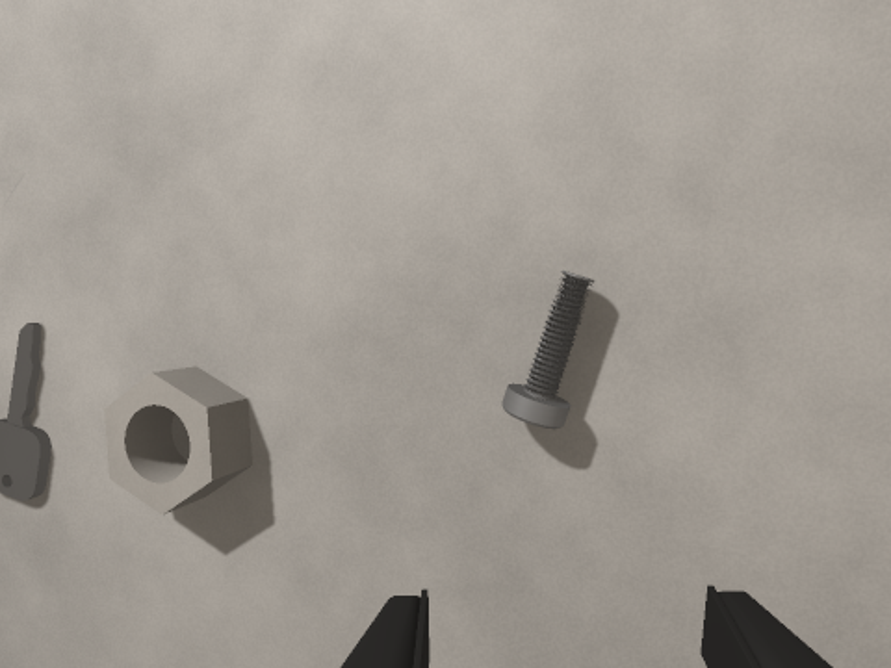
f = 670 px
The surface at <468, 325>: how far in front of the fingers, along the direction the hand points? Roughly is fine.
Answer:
Close to 3 in.
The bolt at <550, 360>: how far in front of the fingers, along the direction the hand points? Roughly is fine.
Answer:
Close to 2 in.
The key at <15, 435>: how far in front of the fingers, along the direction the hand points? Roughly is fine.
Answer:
Close to 4 in.
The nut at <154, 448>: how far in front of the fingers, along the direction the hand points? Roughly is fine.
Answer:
Close to 3 in.
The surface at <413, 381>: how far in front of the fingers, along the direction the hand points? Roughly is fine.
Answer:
Close to 3 in.
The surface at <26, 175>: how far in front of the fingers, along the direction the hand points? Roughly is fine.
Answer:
Close to 5 in.
